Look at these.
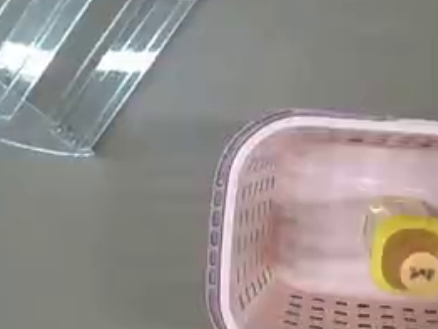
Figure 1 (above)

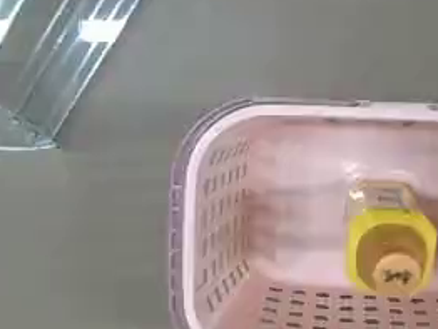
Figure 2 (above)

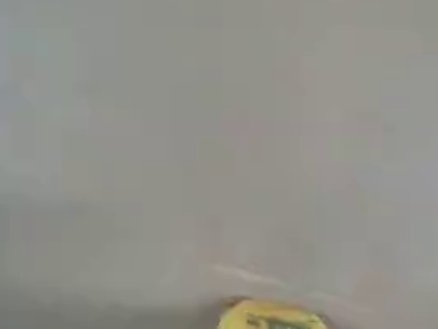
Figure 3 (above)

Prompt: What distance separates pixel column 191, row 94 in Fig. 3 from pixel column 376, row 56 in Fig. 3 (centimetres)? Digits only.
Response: 10.4

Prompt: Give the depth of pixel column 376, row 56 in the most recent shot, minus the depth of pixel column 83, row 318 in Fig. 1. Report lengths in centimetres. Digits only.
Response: -33.8

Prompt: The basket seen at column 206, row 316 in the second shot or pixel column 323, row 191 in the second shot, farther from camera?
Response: pixel column 323, row 191 in the second shot

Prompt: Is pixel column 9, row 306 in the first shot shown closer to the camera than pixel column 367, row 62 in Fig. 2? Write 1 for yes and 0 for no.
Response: 0

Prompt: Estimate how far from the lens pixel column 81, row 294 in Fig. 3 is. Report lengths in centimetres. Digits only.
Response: 36.0

